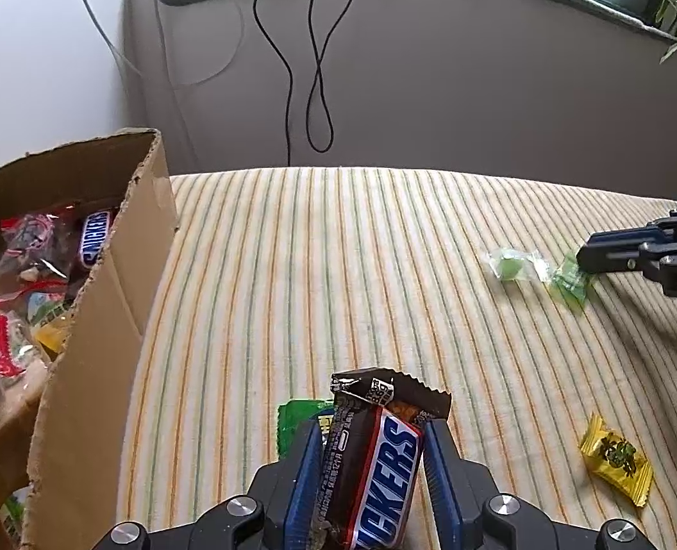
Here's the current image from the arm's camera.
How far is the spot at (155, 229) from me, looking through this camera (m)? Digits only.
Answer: 0.187
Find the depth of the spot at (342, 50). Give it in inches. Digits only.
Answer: 19.2
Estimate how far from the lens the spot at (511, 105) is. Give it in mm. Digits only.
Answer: 541
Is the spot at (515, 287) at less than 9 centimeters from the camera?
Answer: No
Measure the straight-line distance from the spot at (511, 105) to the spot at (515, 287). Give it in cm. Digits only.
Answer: 47.1
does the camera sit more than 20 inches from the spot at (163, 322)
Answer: No
